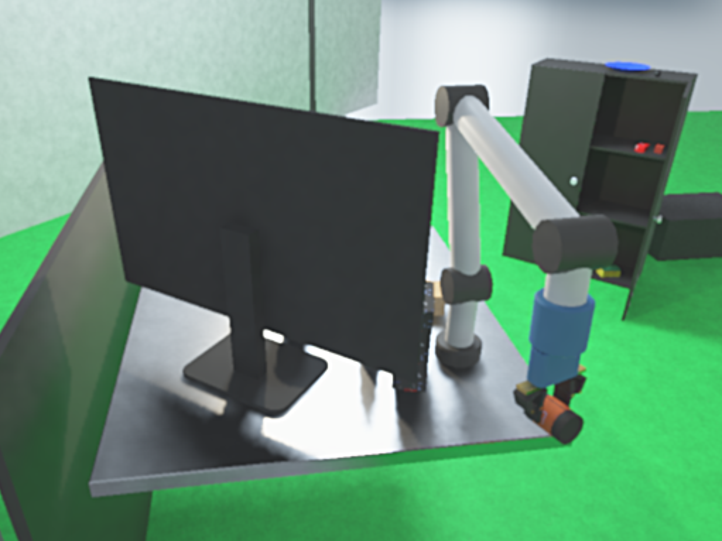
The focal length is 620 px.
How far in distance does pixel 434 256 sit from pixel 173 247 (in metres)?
0.675

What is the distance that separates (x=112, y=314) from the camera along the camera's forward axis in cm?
143.7

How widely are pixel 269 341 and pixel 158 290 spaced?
222mm

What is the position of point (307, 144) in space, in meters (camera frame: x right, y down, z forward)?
(-0.073, -0.169, 0.836)

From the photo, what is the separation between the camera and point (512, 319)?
268.0 cm

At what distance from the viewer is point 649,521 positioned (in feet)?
5.715

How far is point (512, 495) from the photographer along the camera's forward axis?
5.945 ft

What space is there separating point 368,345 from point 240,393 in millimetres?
243

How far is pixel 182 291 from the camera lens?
42.97 inches

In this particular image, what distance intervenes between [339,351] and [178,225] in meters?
0.344

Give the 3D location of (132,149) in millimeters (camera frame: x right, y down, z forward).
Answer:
(-374, -198, 1007)

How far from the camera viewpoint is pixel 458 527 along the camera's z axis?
67.01 inches

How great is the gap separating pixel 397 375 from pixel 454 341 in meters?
0.214

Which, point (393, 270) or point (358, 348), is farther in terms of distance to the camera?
point (358, 348)

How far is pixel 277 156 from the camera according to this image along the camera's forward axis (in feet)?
2.848

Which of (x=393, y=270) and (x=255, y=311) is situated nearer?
(x=393, y=270)

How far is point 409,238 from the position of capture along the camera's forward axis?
32.14 inches

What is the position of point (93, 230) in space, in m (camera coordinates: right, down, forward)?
(-0.578, -0.085, 1.326)

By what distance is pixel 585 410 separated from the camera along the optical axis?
85.15 inches

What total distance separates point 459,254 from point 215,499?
115.6cm
